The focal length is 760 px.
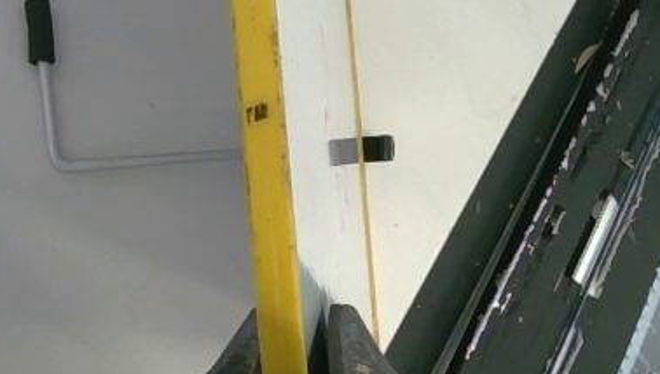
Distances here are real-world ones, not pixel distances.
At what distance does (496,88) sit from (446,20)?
5.3 cm

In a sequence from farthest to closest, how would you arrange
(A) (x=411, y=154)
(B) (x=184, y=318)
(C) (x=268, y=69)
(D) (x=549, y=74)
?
(D) (x=549, y=74)
(A) (x=411, y=154)
(B) (x=184, y=318)
(C) (x=268, y=69)

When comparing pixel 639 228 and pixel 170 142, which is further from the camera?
pixel 639 228

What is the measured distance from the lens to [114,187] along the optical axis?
1.079ft

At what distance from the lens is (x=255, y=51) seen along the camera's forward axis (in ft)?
0.33

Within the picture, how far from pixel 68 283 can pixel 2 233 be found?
0.03m

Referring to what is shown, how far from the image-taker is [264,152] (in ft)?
0.33

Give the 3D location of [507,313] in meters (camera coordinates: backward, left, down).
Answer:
(-0.443, -0.104, 0.075)

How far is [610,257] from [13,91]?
376 millimetres

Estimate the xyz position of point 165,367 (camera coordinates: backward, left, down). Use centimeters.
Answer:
(-33.0, 7.4, 8.0)

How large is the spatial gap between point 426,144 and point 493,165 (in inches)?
2.18

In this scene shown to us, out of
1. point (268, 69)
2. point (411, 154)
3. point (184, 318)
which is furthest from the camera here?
point (411, 154)

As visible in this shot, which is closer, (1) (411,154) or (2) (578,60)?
(1) (411,154)

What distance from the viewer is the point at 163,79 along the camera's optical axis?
0.35 m

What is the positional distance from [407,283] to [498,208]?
0.287 ft

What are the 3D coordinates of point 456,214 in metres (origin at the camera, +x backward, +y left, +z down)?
(-0.434, -0.072, 0.016)

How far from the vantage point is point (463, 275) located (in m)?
0.44

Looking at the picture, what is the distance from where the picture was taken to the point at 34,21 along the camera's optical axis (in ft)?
1.03

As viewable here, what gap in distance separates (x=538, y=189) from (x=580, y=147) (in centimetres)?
4.6

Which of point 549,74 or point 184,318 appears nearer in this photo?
point 184,318

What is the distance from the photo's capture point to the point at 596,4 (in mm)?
539

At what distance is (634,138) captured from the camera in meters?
0.53

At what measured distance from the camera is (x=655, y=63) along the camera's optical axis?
55.1 cm
